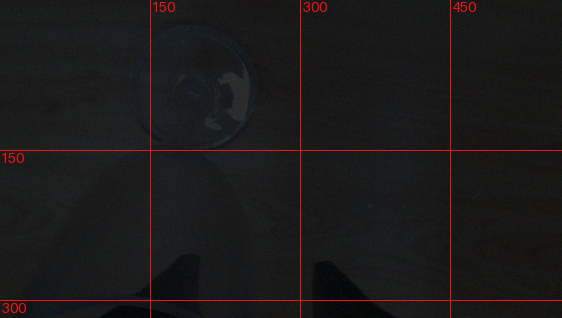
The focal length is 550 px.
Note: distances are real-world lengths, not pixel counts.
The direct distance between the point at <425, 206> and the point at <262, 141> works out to 10.4 centimetres.
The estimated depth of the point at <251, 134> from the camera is 30.5 centimetres.
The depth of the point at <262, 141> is 30.6 centimetres.
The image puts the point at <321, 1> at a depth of 28.4 centimetres.
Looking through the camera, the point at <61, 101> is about 29.2 centimetres away.
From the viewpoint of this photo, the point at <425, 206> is 32.5 centimetres away.
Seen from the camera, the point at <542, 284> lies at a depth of 34.7 centimetres.
